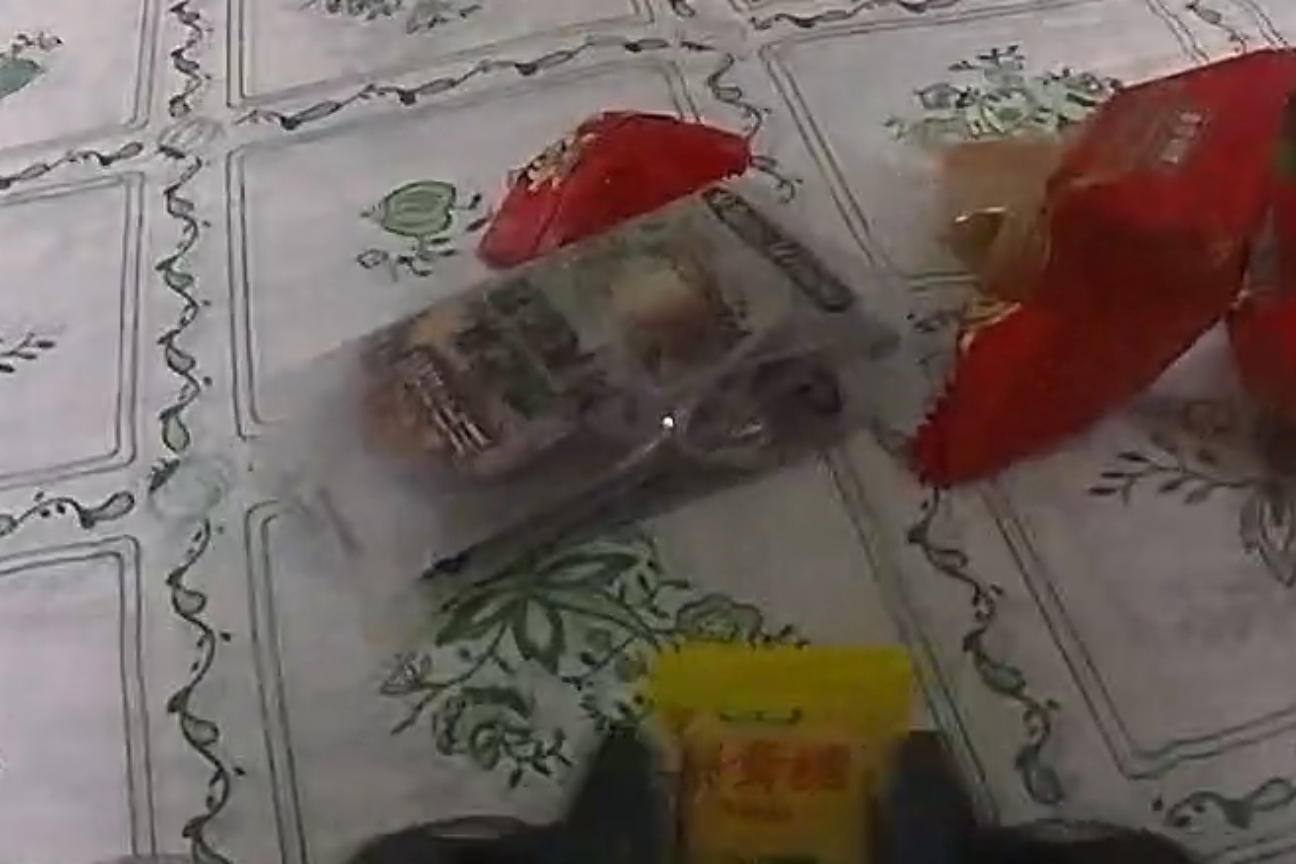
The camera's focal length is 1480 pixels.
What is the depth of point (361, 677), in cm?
18.3
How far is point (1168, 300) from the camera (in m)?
0.185
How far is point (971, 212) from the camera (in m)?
0.231
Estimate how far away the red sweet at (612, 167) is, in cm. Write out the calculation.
True size: about 3.7 cm
Opposite edges: (490, 219), (710, 126)
Size in pixels = sqrt((710 - 490)^2 + (219 - 126)^2) = 239 px
Distance = focal length * true size / size in pixels = 1480 * 3.7 / 239 = 22.9 cm
